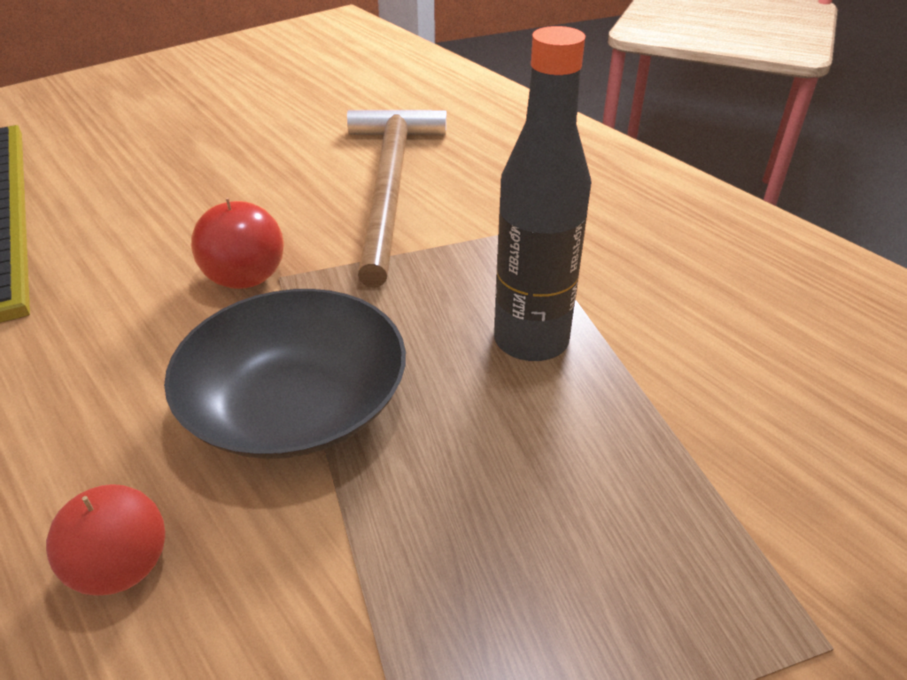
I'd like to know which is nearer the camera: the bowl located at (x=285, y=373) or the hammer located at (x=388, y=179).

bowl

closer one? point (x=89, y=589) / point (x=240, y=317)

point (x=89, y=589)

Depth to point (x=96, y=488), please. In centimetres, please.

40.9

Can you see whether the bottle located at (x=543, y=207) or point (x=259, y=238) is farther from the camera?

point (x=259, y=238)

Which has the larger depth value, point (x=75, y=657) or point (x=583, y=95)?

point (x=583, y=95)

